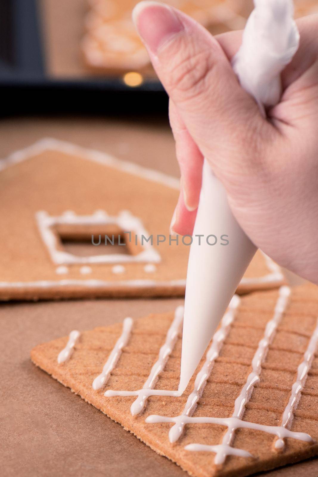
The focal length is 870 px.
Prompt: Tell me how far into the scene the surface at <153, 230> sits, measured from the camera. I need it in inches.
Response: It's about 13.7 inches away.

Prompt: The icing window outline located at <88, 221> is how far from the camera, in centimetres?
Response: Roughly 35.3 centimetres from the viewpoint.

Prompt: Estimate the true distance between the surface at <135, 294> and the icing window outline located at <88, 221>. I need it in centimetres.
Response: ~5.5 centimetres

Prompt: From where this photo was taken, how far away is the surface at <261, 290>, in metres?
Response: It's 0.315 metres away.

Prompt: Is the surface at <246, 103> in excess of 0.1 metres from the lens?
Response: yes

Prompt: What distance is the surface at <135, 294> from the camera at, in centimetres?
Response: I'd say 30.9 centimetres.

